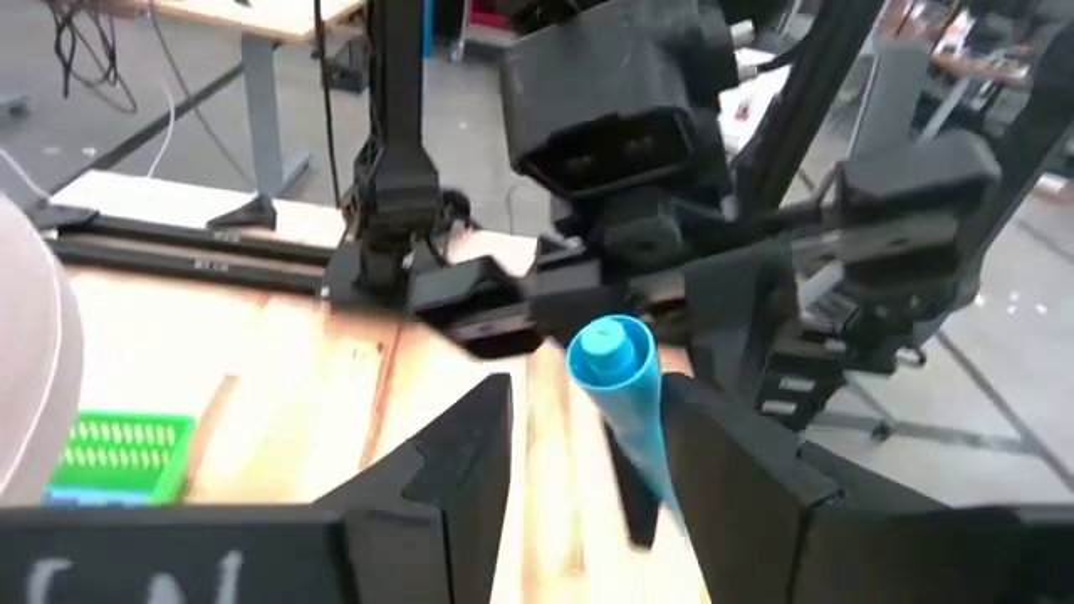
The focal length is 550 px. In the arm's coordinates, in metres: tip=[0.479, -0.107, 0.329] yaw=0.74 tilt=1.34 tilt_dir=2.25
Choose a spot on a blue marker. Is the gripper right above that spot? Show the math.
Blue marker: pixel (613, 361)
Spot straight below the gripper: (591, 401)
Offset right in the image ~ 0.002 m
Offset up in the image ~ 0.004 m
Image right, in the arm's axes = (cos(yaw), sin(yaw)) = (cos(0.74), sin(0.74)) = (0.738, 0.674)
Image up, in the arm's axes = (-sin(yaw), cos(yaw)) = (-0.674, 0.738)
Move = offset right * image right + offset up * image up = 0.002 * (0.738, 0.674) + 0.004 * (-0.674, 0.738) = (-0.001, 0.004) m
New position = tip + move = (0.479, -0.107) + (-0.001, 0.004) = (0.478, -0.103) m
Length of the move = sqrt((-0.001)**2 + 0.004**2) = 0.004 m
Lined up (within 0.02 m)? 0.004 < 0.02, so yes
